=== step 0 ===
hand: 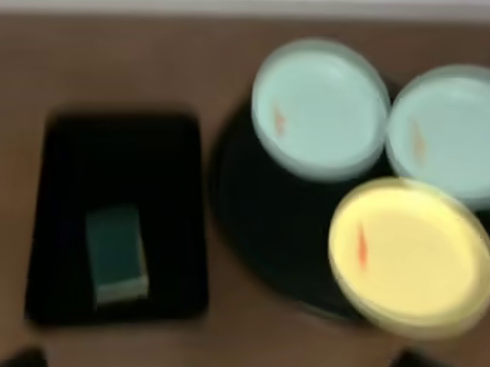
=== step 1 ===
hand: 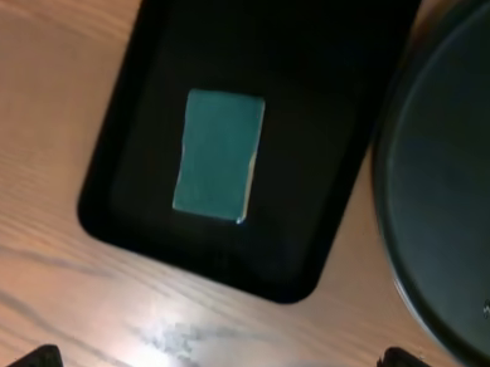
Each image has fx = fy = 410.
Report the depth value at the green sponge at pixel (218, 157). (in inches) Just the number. 12.4
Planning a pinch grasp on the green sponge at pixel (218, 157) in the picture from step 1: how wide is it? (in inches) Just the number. 2.3
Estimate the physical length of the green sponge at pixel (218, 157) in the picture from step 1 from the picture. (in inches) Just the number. 3.8
